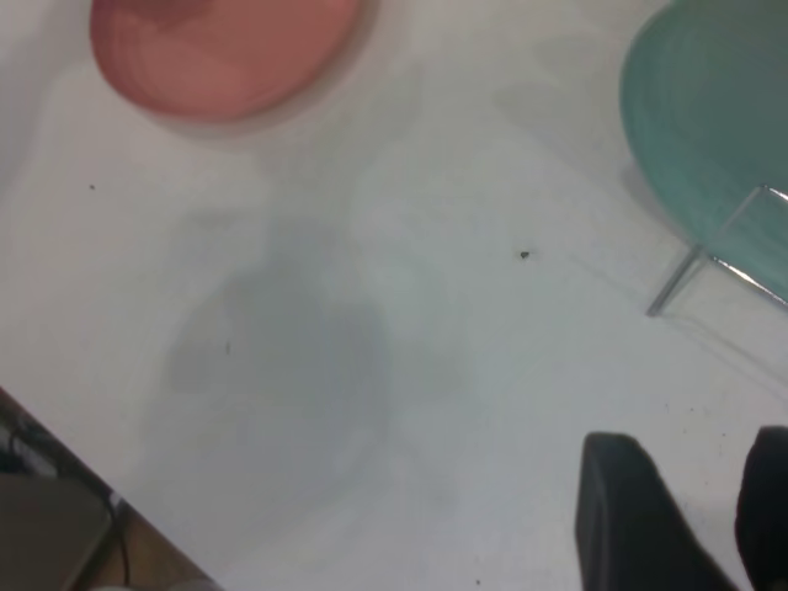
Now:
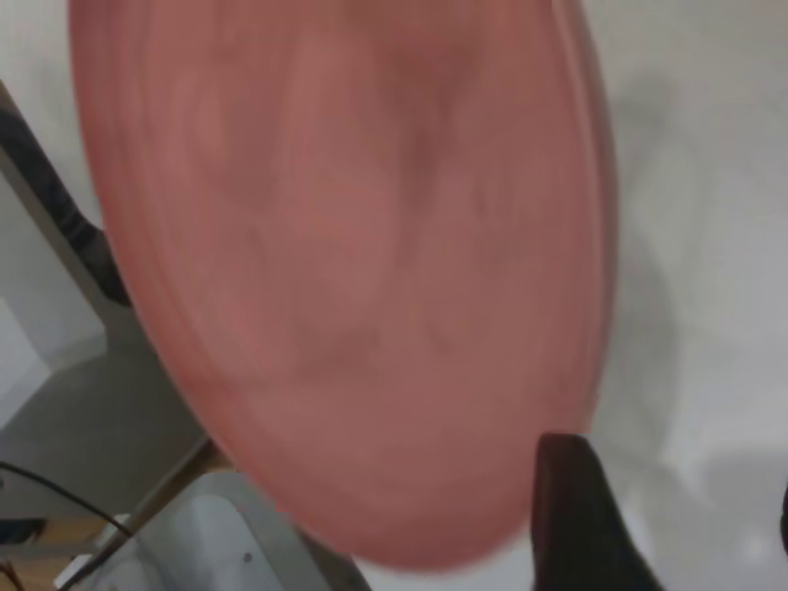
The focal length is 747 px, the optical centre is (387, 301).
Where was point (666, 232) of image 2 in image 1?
[397, 274]
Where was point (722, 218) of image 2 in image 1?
[430, 257]
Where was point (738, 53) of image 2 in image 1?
[417, 145]
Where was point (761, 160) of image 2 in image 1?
[446, 214]
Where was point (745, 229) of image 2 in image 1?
[446, 262]
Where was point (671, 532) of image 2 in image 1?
[442, 483]
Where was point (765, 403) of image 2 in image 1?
[482, 375]
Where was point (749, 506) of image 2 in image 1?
[487, 449]
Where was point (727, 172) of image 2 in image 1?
[426, 226]
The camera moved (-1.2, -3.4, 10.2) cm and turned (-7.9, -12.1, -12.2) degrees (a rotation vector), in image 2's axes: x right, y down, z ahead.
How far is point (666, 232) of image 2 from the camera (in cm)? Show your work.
Same point in image 1: (397, 274)
Lens distortion: small
With the camera's turn undone = (397, 274) rotated by (7.9, 12.1, 12.2) degrees = (575, 188)
Disparity in x = 575 - 666 = -91 px
Pixels from centre = 575 - 387 = 188 px
Depth = (focal length · move right - pixels from centre · move ahead) / disparity = (747 · (-1.2) - 188 · 10.2) / (-91) = (-896.4 - 1917.6) / (-91) = -2814 / (-91) = 30.9 cm
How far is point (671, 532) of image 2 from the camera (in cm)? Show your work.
Same point in image 1: (442, 483)
Lens distortion: small
With the camera's turn undone = (442, 483) rotated by (7.9, 12.1, 12.2) degrees = (571, 406)
Disparity in y = 406 - 532 = -126 px
Pixels from centre = 406 - 301 = 105 px
Depth = (focal length · move down - pixels from centre · move ahead) / disparity = (747 · (-3.4) - 105 · 10.2) / (-126) = (-2539.8 - 1071) / (-126) = -3610.8 / (-126) = 28.7 cm
